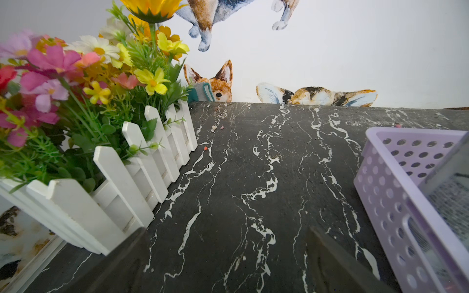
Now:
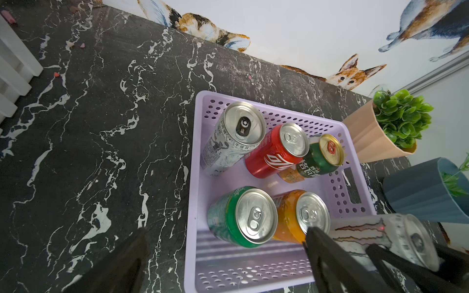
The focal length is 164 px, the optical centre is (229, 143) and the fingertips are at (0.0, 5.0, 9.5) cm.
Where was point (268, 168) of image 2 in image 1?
out of view
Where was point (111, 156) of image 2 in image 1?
[256, 225]
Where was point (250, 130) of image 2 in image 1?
out of view
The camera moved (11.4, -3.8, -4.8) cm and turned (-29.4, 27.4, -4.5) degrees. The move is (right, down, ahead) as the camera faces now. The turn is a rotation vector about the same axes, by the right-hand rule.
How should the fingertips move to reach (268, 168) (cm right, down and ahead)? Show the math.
Match in image 1: out of view, so can't triangulate
Estimated depth ≈ 28.5 cm
Right of the camera ≈ 6.7 cm
Down from the camera ≈ 4.1 cm
Offset = (right, down, depth) − fingertips = (6.7, 4.1, 28.5) − (0.0, 5.0, 9.5) = (6.7, -0.9, 19.0) cm
Between the fingers? no
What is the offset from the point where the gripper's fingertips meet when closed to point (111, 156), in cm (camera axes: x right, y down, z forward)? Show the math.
Match in image 1: (256, 225)
Lens distortion: small
Without the rotation = (256, 225) rotated by (29.4, -27.4, 4.5) degrees = (172, 134)
Parallax in x = 172 − 111 = 61 px
Pixels from centre = 172 − 229 = -57 px
Depth = (focal length × move right − pixels from centre × move ahead) / parallax = (164 × 11.4 − (-57) × (-4.8)) / 61 = (1869.6 − 273.6) / 61 = 1596 / 61 = 26.2 cm
Right of the camera = (x − centre x) × depth / focal length = (111 − 229) × 26.2 / 164 = -18.9 cm
Down from the camera = (y − centre y) × depth / focal length = (156 − 143) × 26.2 / 164 = 2.1 cm
Offset = (right, down, depth) − fingertips = (-18.9, 2.1, 26.2) − (0.0, 5.0, 9.5) = (-18.9, -2.9, 16.7) cm
Between the fingers? no
